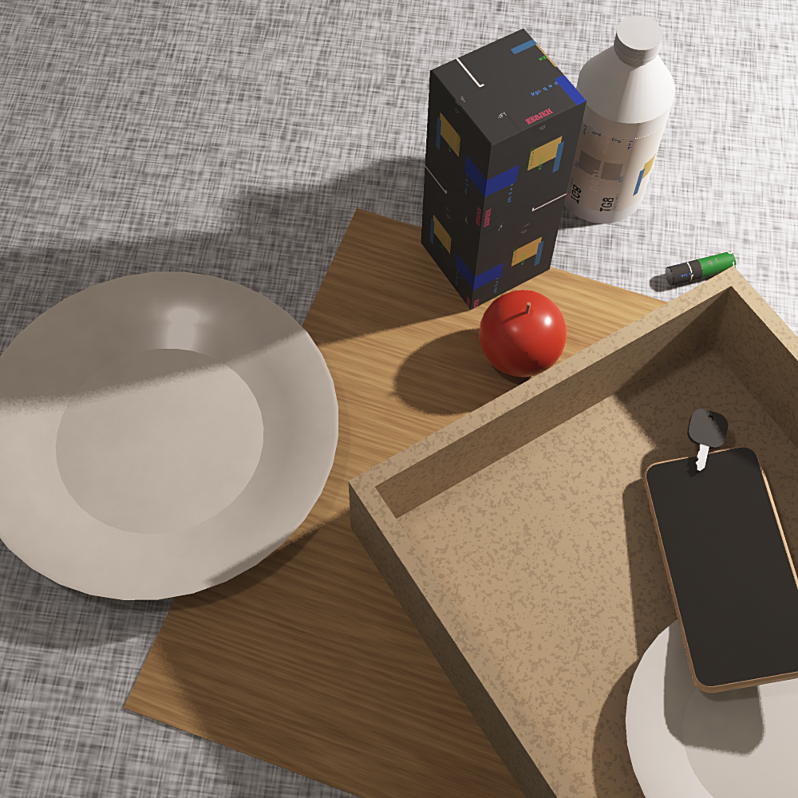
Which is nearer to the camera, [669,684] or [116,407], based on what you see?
[669,684]

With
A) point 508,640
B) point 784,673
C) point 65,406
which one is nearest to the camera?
point 784,673

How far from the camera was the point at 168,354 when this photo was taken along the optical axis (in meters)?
0.863

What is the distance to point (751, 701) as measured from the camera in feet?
2.464

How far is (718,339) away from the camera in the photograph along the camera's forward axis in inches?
33.84

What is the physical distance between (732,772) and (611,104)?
43.4cm

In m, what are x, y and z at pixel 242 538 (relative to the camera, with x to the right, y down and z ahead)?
(-0.100, 0.089, 0.788)

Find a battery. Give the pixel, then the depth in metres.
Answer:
(699, 268), 0.894 metres

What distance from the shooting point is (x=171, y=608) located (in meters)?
0.780

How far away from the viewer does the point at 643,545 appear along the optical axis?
80.2cm

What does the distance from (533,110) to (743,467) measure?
0.268 m

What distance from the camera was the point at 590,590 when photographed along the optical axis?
30.99 inches

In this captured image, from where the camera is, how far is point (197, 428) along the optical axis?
0.836 m

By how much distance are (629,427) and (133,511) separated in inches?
13.35

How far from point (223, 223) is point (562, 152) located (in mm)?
277

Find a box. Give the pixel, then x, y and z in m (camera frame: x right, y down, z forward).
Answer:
[497, 165], at (0.060, -0.142, 0.748)

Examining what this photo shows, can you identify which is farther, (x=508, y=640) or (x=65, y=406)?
(x=65, y=406)

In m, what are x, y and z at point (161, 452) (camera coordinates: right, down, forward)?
(-0.160, 0.036, 0.827)

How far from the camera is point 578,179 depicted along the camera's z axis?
35.31 inches
